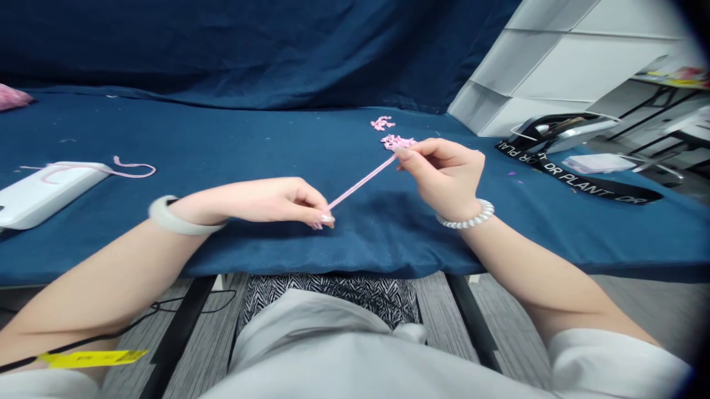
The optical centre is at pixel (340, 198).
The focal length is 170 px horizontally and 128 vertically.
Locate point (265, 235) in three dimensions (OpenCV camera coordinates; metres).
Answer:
(-0.102, 0.066, 0.237)

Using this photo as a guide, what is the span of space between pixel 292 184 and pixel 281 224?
0.338 ft

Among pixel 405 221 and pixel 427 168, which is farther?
pixel 405 221

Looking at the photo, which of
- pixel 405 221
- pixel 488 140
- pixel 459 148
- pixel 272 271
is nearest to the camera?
pixel 459 148

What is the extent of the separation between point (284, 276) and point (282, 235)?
0.762 feet

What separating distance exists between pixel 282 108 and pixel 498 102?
60.5 centimetres

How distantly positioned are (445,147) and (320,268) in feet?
0.735

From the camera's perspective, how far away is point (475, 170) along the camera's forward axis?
16.0cm

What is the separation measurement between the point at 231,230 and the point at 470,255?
333mm

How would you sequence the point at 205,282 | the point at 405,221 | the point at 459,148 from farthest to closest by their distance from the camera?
the point at 205,282, the point at 405,221, the point at 459,148

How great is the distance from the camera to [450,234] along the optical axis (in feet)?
0.870

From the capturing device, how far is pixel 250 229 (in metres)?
0.238

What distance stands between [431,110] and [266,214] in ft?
2.366

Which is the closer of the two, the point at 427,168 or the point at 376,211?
the point at 427,168

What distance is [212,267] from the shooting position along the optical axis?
210 mm

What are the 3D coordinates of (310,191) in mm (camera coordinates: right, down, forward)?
(-33, -10, 188)

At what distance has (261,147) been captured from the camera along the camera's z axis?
0.390 meters

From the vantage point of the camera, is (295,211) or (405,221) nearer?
(295,211)

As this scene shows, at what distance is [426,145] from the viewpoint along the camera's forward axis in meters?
0.161

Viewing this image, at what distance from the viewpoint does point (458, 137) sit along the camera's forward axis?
51.4 cm

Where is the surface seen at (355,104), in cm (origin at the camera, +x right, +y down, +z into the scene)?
(4.9, -44.3, 61.3)

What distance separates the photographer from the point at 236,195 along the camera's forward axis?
15.1 centimetres

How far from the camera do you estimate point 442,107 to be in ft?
1.966
